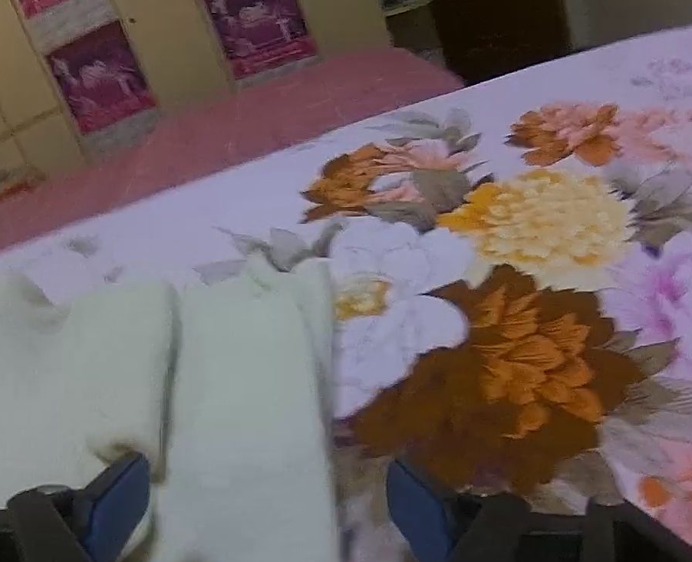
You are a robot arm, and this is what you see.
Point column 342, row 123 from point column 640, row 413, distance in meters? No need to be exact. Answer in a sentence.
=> It's about 1.2 m.
